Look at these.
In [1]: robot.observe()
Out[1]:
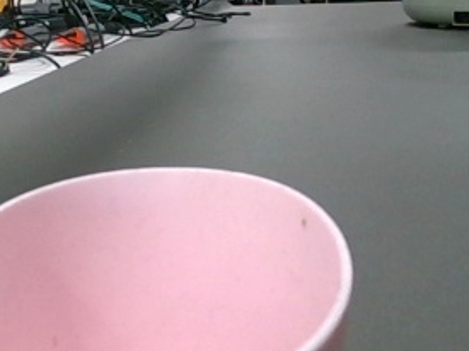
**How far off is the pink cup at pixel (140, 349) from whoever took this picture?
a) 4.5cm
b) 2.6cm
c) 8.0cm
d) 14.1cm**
d)

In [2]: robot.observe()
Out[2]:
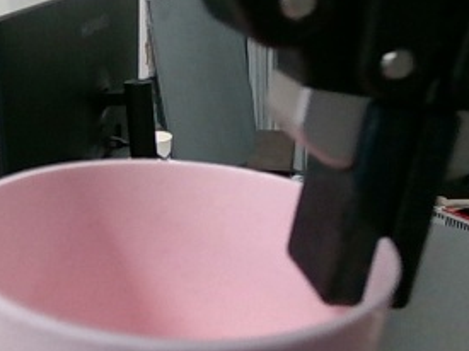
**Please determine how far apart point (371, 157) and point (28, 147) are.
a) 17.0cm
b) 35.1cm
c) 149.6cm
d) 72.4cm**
d)

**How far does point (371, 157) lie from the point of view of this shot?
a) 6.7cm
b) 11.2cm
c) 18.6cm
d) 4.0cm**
b)

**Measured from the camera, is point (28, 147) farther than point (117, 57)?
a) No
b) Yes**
a)

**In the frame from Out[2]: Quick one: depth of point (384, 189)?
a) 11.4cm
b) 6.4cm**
a)

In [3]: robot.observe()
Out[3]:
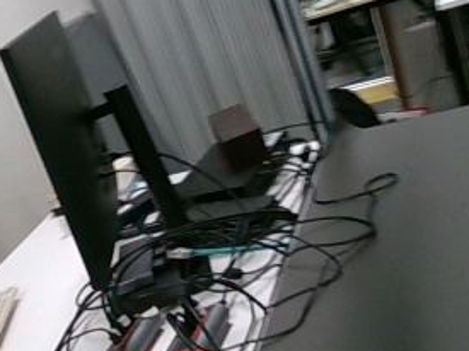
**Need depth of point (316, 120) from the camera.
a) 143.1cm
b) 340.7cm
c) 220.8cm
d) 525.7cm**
a)

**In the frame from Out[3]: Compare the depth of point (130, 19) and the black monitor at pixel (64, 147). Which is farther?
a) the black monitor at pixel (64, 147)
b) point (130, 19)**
b)

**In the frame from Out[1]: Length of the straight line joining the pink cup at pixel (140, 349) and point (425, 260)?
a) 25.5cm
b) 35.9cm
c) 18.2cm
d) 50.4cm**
c)

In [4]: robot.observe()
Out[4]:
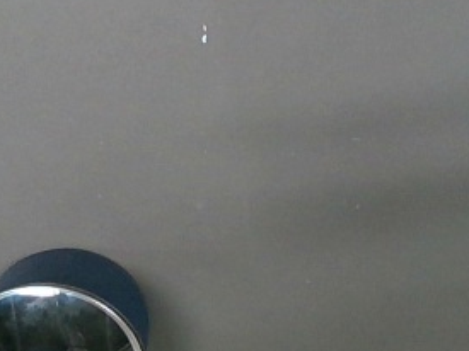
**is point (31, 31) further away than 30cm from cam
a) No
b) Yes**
b)

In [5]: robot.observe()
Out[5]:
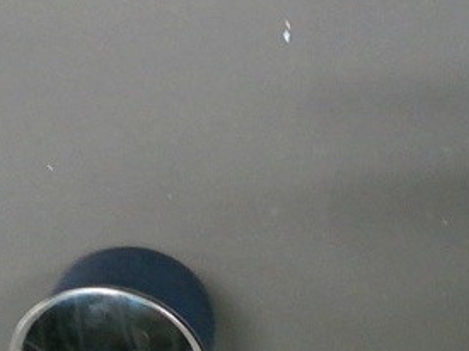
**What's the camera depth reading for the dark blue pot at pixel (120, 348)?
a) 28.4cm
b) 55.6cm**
b)

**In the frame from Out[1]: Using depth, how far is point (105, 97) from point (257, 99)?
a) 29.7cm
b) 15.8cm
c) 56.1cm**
b)

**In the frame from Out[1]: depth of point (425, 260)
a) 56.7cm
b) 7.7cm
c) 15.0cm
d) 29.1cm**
d)

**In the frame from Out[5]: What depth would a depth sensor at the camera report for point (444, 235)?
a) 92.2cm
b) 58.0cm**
b)

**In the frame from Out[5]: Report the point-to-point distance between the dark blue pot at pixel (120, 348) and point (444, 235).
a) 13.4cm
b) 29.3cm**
b)

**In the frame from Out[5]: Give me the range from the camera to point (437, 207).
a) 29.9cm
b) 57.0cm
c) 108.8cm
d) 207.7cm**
b)

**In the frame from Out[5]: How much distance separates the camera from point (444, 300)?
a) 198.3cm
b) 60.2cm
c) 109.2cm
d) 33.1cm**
b)

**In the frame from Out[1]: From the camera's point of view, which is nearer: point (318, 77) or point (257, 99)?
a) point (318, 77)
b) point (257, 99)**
b)

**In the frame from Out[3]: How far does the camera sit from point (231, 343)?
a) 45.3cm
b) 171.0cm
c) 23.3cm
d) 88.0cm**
d)

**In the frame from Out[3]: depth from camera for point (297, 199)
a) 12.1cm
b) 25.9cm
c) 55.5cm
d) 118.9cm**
d)

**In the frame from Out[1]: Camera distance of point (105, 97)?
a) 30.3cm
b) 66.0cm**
b)

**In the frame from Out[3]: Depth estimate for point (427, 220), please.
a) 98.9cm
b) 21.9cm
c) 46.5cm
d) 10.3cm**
a)

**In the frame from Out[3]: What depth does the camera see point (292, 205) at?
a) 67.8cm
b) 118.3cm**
b)

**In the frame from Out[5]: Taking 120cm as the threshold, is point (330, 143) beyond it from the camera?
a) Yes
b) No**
b)

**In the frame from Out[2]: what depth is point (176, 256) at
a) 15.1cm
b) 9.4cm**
a)

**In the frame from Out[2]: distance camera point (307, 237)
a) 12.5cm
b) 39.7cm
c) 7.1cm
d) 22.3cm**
a)

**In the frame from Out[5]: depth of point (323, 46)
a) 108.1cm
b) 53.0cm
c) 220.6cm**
b)

